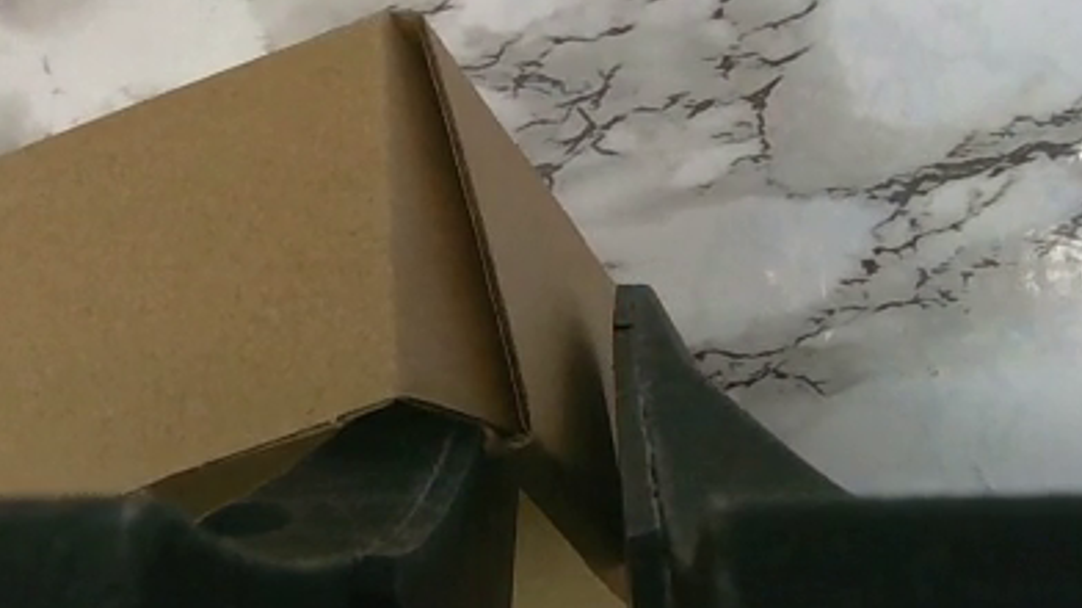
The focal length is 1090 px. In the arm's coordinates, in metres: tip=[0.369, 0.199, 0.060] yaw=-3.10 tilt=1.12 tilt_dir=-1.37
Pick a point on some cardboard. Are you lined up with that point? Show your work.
Cardboard: pixel (169, 291)
Where the gripper would land if lowered vertically: (570, 315)
Gap right in the image ≈ -0.027 m
Gap up in the image ≈ -0.001 m
Image right, in the arm's axes = (cos(yaw), sin(yaw)) = (cos(-3.10), sin(-3.10)) = (-0.999, -0.042)
Image up, in the arm's axes = (-sin(yaw), cos(yaw)) = (0.042, -0.999)
Move = gap right * image right + gap up * image up = -0.027 * (-0.999, -0.042) + (-0.001) * (0.042, -0.999) = (0.027, 0.002) m
New position = tip + move = (0.369, 0.199) + (0.027, 0.002) = (0.396, 0.201) m
Distance to move = sqrt(0.027^2 + 0.002^2) = 0.027 m
Lined up (within 0.02 m)? 0.027 >= 0.02, so no
